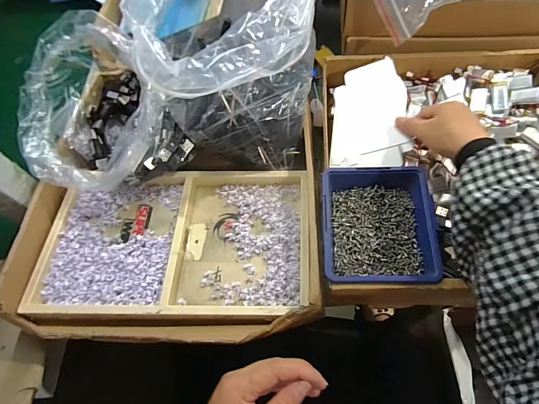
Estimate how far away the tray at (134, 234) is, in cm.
38.9
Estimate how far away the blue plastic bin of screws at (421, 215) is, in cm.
36.7
